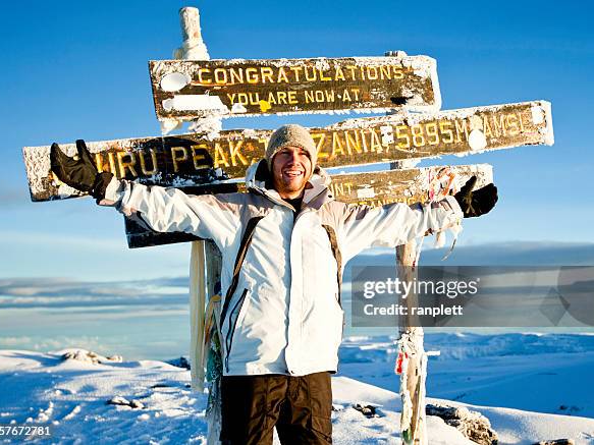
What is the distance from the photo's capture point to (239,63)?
4.75m

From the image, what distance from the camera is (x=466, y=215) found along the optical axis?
4.26 meters

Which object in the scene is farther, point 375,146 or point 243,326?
point 375,146

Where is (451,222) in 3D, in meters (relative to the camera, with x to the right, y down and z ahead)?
(1.02, 0.00, 4.11)

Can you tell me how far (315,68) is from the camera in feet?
16.3

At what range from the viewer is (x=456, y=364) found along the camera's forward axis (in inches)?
638

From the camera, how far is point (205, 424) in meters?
6.88

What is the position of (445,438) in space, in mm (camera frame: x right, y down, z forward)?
(1524, 2212, 6367)

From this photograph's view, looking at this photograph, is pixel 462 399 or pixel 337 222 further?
pixel 462 399

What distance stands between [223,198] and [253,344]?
0.92 meters

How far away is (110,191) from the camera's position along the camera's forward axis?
11.6 ft

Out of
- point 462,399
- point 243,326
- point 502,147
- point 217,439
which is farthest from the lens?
point 462,399

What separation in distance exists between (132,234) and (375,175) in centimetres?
197

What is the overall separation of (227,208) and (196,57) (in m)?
1.62

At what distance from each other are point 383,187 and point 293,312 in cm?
189

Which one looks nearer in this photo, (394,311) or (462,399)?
(394,311)

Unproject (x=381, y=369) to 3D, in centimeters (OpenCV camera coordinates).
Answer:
(216, 374, 1584)

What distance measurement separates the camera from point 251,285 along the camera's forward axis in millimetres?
3531

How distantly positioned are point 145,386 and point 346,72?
5.53 metres

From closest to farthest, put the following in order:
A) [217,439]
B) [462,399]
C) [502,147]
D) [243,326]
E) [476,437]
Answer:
1. [243,326]
2. [217,439]
3. [502,147]
4. [476,437]
5. [462,399]

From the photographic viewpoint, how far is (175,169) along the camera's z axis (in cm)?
441

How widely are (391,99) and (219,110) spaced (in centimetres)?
147

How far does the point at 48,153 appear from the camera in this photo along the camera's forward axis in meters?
4.21
